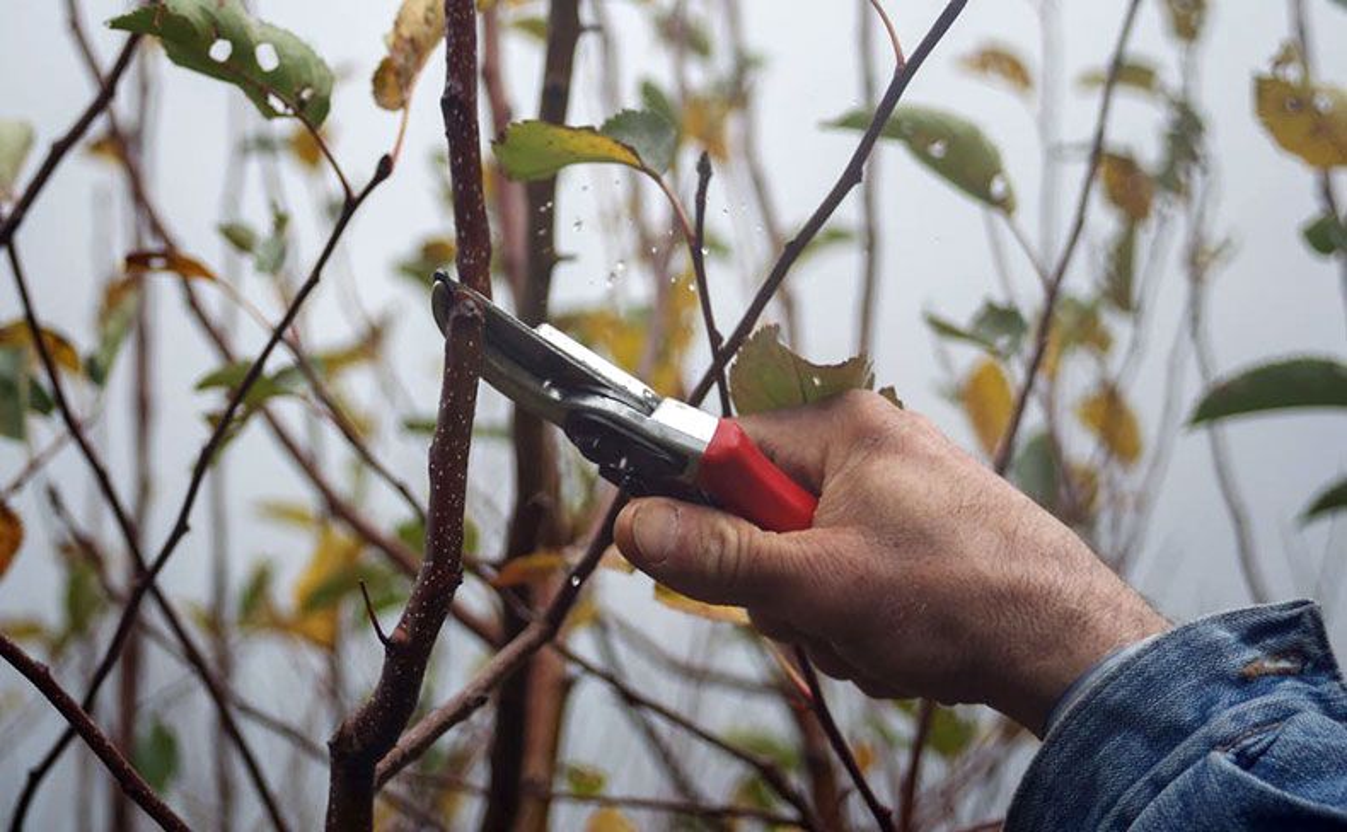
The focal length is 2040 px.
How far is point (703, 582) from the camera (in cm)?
55.6
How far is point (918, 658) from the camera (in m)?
0.57
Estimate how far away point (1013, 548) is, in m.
0.58
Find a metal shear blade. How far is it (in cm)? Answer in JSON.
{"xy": [541, 362], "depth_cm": 55.1}
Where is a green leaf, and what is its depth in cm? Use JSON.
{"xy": [945, 150], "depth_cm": 66.3}
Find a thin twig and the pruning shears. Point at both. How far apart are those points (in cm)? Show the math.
Thin twig: at (701, 277), depth ≈ 56.8 cm
Pruning shears: at (631, 421), depth ≈ 55.7 cm
Difference across the image ≈ 4.5 cm
Depth difference = 56.8 − 55.7 = 1.1 cm
Total distance = √(difference across the image² + depth difference²) = √(4.5² + 1.1²) = 4.6 cm
